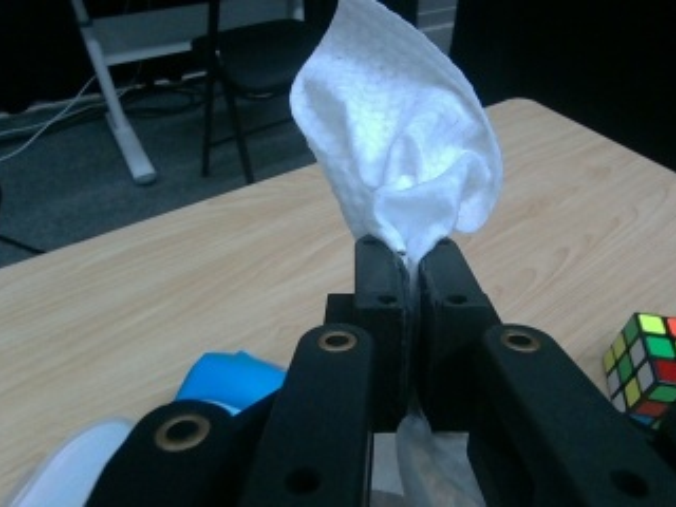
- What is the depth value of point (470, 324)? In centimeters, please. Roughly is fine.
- 8 cm
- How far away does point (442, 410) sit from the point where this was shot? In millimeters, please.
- 81 mm
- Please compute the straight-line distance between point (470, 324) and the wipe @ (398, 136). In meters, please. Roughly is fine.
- 0.06 m
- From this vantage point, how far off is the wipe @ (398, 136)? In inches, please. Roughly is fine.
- 4 in
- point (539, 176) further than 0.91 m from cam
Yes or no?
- No
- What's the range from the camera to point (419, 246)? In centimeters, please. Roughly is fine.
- 10 cm
